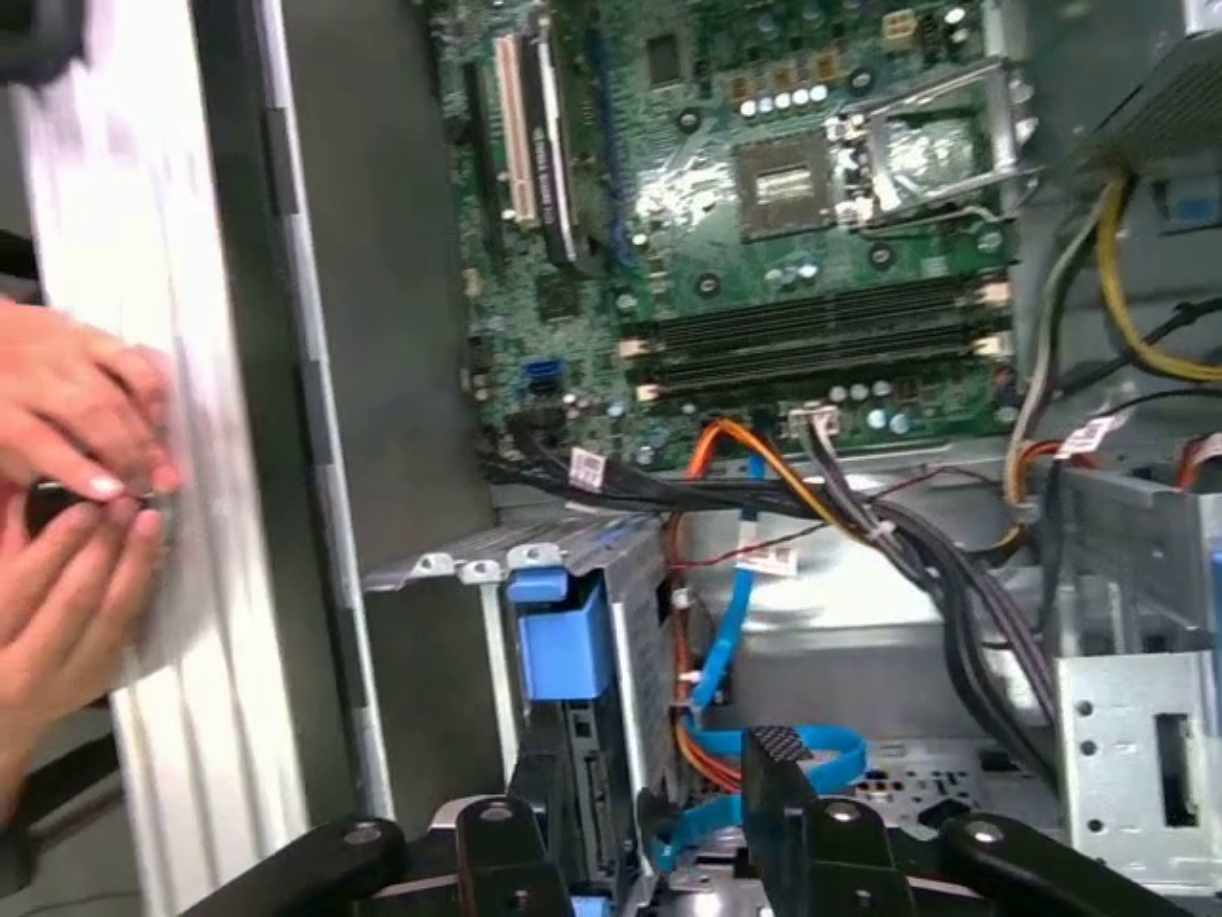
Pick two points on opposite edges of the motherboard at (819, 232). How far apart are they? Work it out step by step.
True size ≈ 25.1 cm
Edge pixels: (460, 235), (1014, 231)
Apparent size = √((1014 - 460)² + (235 - 231)²) = 554 px
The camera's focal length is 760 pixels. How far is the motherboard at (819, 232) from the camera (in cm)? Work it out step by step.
Distance from the camera = focal length × true size / apparent size = 760 × 25.1 / 554 = 34.4 cm
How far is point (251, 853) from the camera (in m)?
0.466
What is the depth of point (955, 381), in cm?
32.1
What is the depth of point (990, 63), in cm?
29.5
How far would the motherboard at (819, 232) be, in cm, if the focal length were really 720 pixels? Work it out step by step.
Distance from the camera = focal length × true size / apparent size = 720 × 25.1 / 554 = 32.6 cm
